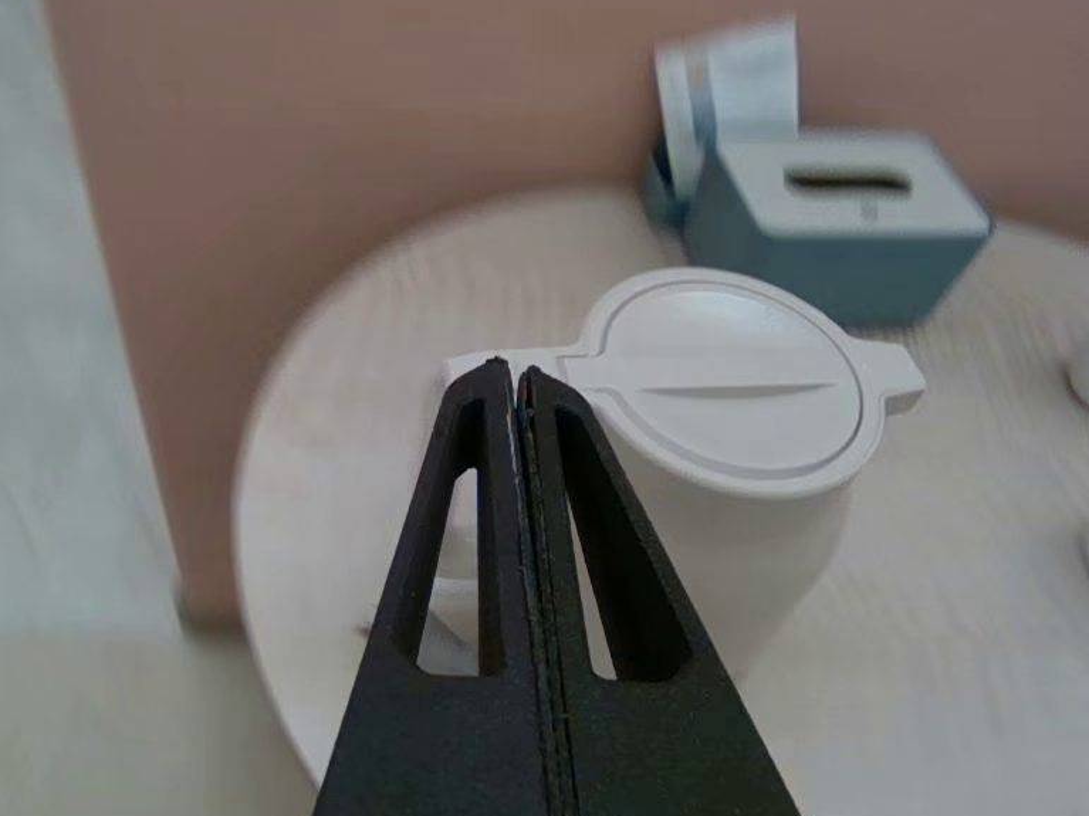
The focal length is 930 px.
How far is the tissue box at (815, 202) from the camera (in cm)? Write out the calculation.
True size ~ 18.4 cm
Endpoints: (709, 158), (965, 265)
Size in the image = sqrt((965 - 709)**2 + (265 - 158)**2) = 277 px
Depth = focal length * true size / size in the image = 930 * 18.4 / 277 = 61.8 cm
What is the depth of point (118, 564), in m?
1.392
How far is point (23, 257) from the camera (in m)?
1.810
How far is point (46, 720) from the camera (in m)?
1.232
